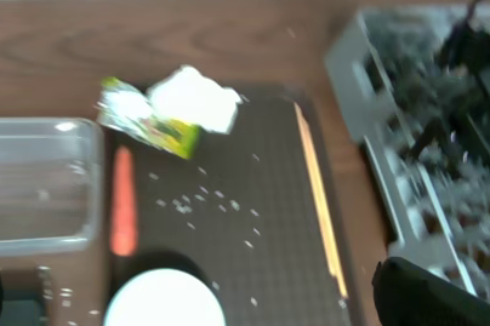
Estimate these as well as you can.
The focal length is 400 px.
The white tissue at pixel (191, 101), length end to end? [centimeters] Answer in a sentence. The longest side of the white tissue at pixel (191, 101) is approximately 11.6 cm.
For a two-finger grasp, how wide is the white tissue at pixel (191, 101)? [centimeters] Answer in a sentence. The real width of the white tissue at pixel (191, 101) is roughly 6.8 cm.
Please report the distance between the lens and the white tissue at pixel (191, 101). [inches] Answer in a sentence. Along the camera's viewing axis, the white tissue at pixel (191, 101) is 20.9 in out.
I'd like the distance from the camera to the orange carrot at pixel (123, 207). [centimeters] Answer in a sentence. From the viewpoint of this photo, the orange carrot at pixel (123, 207) is 45.9 cm away.
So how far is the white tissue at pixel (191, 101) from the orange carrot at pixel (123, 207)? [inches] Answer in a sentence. The distance of the white tissue at pixel (191, 101) from the orange carrot at pixel (123, 207) is about 6.7 in.
